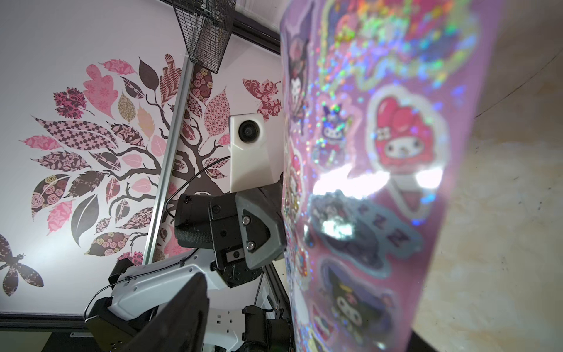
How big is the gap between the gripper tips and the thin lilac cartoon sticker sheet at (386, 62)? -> About 3.6 inches straight-line.
